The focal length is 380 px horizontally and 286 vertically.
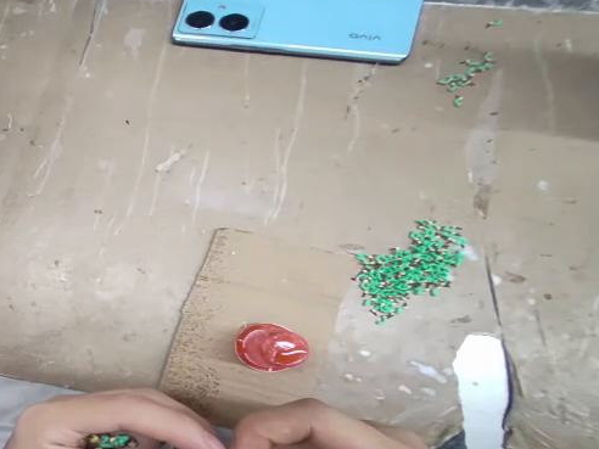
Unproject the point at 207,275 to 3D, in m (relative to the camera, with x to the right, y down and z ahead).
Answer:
(-0.052, 0.041, 0.249)

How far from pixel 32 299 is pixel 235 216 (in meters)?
0.16

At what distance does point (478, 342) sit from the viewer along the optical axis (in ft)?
0.96

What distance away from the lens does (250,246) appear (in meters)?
0.27

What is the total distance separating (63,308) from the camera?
0.21 m

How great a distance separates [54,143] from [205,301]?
0.18 m

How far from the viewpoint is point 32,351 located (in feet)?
0.62

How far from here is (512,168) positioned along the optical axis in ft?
1.14

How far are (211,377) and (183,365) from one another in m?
0.02

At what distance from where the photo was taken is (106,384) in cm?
19.9

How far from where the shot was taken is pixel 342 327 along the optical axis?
10.47 inches

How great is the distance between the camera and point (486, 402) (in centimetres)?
27.9

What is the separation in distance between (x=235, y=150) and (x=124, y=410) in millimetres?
239

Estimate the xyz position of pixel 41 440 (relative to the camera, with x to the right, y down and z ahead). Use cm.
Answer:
(-9.3, 11.5, 11.3)

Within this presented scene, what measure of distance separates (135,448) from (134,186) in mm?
215

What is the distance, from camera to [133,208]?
0.836ft

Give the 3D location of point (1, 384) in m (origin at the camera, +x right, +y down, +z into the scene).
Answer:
(-0.249, 0.188, 0.254)
